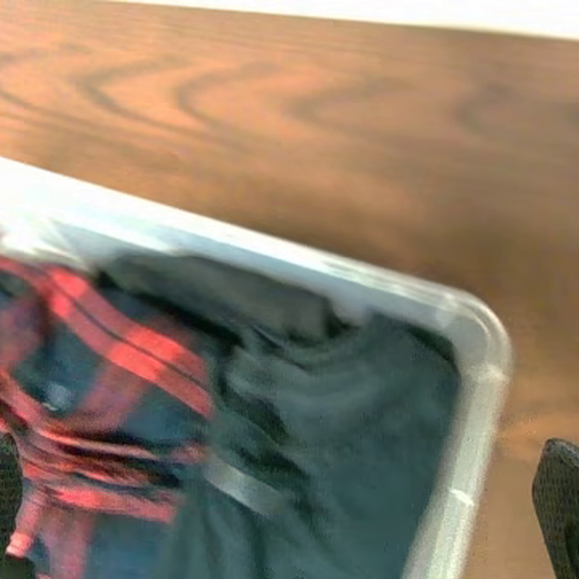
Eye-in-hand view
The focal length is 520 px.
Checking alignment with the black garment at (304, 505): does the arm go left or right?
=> Measured against the claw, the black garment at (304, 505) lies right.
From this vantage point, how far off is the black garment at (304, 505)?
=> The picture puts the black garment at (304, 505) at a depth of 246 millimetres.
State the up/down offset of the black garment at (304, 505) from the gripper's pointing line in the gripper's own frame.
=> In the gripper's frame, the black garment at (304, 505) sits relative to its pointing line, up or down, at 125 millimetres down.
